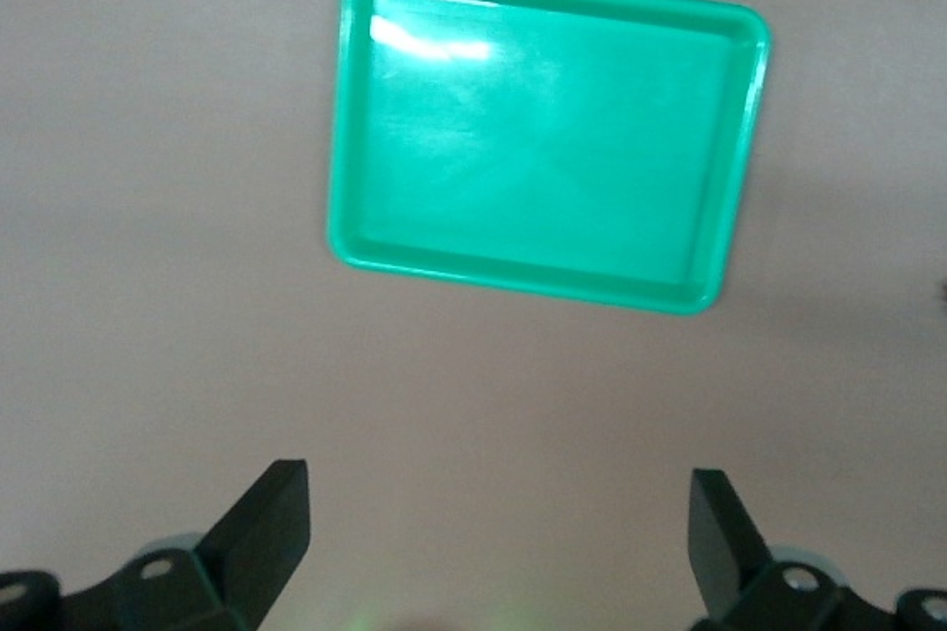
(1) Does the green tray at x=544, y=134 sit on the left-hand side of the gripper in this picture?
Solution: no
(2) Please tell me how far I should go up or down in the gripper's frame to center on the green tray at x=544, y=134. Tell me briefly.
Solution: Should be 13.4 cm up.
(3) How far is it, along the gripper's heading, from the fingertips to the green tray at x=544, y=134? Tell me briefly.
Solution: Around 39.7 cm to go.
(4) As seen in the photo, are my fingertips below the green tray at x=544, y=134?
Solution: Yes.
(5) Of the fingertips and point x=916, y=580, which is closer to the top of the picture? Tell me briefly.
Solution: The fingertips are closer to the top edge than point x=916, y=580.
